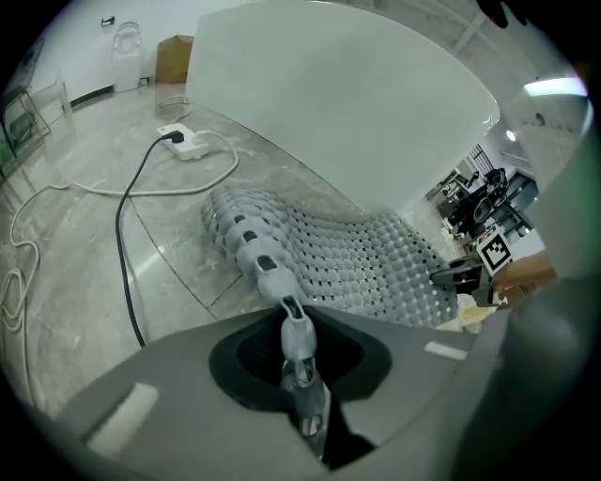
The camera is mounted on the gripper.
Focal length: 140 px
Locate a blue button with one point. not in this picture
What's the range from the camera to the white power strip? 28.4 cm
